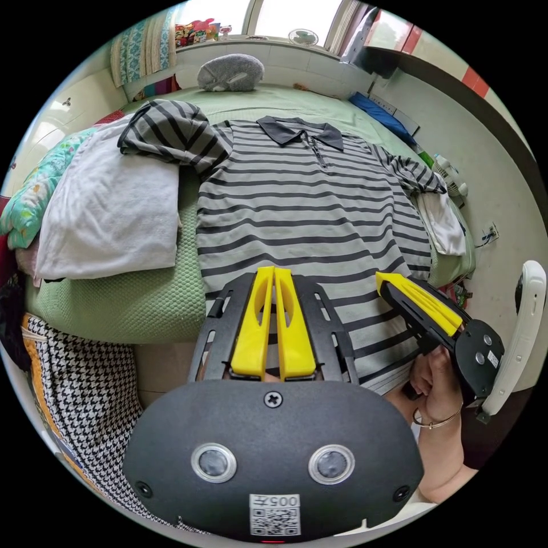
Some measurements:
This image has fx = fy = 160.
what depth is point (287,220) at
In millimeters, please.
250 millimeters.
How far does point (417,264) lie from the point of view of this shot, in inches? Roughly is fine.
11 inches.
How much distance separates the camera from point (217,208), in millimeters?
237 millimeters.
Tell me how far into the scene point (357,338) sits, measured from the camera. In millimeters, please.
188 millimeters.
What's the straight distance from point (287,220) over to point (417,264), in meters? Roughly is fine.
0.30 meters.
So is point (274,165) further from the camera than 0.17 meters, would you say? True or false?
True.
